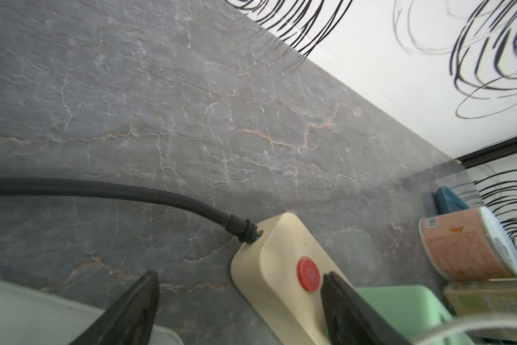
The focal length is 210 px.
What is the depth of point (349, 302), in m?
0.073
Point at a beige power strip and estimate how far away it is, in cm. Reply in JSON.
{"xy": [271, 266], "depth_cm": 10.4}
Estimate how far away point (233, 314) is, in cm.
11.5
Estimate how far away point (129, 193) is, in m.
0.108
